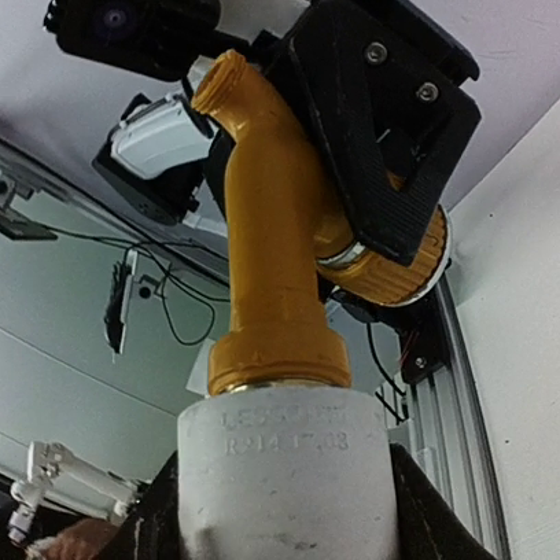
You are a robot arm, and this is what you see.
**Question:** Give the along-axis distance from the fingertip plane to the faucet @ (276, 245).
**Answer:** 25 mm.

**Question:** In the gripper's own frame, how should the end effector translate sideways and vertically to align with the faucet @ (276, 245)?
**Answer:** Left 4 mm, then up 41 mm.

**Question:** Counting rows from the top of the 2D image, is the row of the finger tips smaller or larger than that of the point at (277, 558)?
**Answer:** Smaller.

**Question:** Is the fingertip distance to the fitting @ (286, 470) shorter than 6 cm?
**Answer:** Yes.

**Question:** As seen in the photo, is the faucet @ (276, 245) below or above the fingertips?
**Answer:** Above.

